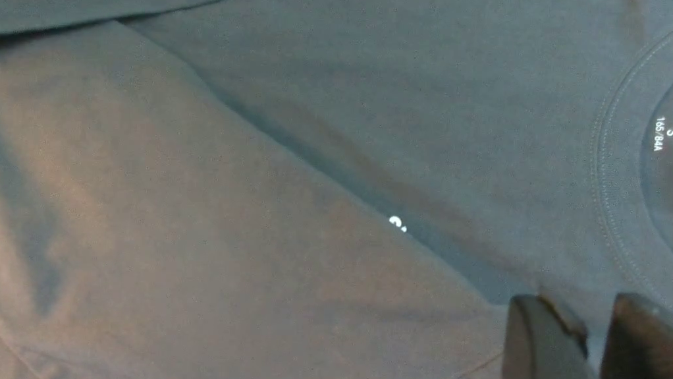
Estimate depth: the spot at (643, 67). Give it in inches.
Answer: 12.8 inches
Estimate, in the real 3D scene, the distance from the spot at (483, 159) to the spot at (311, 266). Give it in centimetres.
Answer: 10.9 centimetres
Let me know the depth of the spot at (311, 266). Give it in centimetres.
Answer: 31.3 centimetres
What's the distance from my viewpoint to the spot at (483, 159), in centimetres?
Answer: 32.0 centimetres
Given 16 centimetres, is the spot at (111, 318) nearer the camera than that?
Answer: nope
